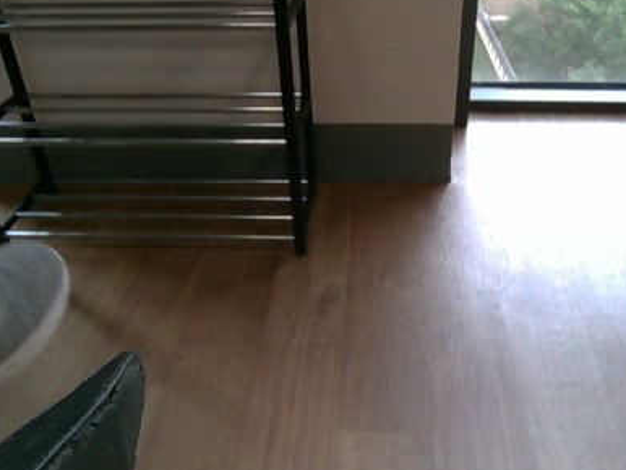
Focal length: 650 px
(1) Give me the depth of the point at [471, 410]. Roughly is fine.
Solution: The point at [471, 410] lies at roughly 727 mm from the camera.
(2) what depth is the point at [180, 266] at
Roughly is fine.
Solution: Relative to the camera, the point at [180, 266] sits at a depth of 999 mm.
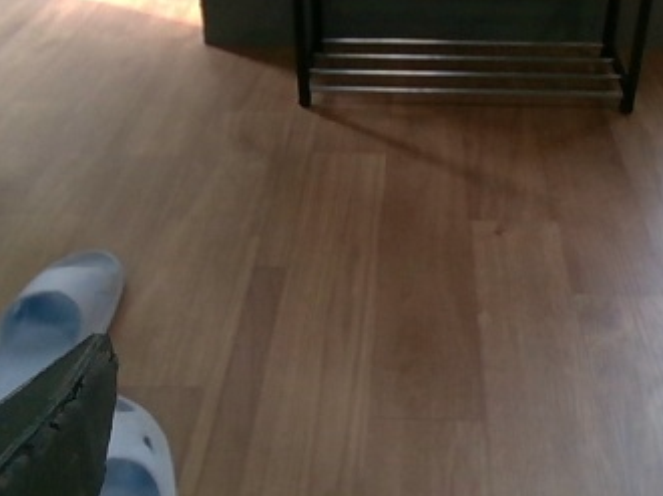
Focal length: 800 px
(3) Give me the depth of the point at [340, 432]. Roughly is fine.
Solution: The point at [340, 432] lies at roughly 725 mm from the camera.
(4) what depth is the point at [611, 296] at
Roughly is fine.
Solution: Relative to the camera, the point at [611, 296] sits at a depth of 843 mm.
